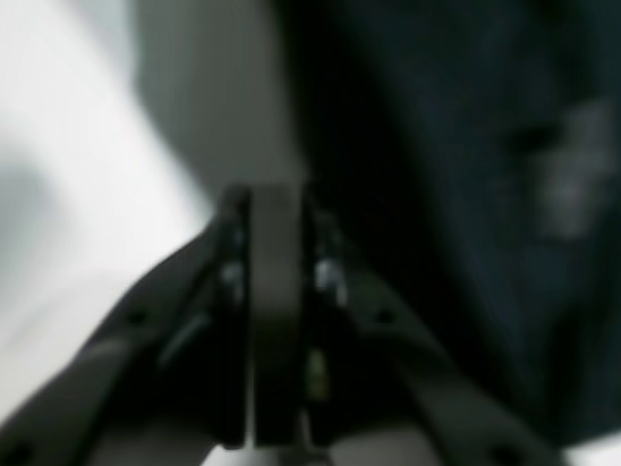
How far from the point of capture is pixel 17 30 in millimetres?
142

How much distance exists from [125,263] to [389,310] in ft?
0.282

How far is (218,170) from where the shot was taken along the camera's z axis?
16.1 cm

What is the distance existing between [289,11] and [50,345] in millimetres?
107

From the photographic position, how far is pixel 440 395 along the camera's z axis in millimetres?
72

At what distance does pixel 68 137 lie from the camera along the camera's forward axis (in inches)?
5.76

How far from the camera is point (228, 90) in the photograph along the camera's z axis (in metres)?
0.163

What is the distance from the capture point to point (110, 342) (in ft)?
0.255

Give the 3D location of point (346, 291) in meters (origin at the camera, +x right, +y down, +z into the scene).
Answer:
(0.005, 0.009, 0.090)

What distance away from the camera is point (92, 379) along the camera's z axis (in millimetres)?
71

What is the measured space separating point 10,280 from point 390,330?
3.90 inches

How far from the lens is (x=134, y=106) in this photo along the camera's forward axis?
0.501ft

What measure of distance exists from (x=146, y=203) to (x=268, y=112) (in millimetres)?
41

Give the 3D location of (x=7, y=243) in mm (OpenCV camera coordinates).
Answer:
(-72, 2, 140)

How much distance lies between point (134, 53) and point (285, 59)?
41 millimetres

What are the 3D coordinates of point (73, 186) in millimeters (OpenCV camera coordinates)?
(-58, -11, 147)

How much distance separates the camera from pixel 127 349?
77 millimetres

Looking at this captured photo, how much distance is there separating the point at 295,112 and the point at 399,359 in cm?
10.6
